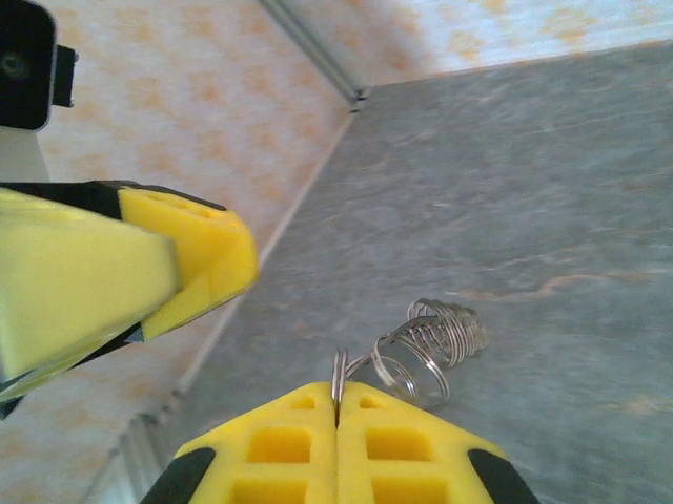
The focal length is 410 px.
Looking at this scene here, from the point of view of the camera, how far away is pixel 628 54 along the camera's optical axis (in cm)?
42.7

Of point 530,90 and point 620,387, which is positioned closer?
point 620,387

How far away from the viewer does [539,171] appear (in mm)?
426

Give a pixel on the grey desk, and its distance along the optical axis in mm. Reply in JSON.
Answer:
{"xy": [547, 190], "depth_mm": 409}

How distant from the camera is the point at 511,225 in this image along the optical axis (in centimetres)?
41.7

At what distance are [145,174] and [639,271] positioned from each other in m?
0.65

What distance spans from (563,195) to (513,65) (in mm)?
234

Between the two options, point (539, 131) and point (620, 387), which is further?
point (539, 131)

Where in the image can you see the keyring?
(421, 352)

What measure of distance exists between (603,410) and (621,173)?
20.9cm

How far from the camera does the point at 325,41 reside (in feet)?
2.42

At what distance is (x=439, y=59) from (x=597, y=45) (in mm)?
222

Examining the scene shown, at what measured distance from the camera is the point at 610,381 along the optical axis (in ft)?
0.98

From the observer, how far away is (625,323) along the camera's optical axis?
0.31 meters

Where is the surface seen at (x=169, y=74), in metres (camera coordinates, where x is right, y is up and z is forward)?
(-0.266, 0.273, 0.636)

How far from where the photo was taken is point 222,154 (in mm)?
714

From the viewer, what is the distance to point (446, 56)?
1.978ft

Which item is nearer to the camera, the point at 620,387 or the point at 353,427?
the point at 353,427

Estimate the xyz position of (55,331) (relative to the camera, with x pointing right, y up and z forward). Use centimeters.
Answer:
(-6.1, -1.8, 8.8)
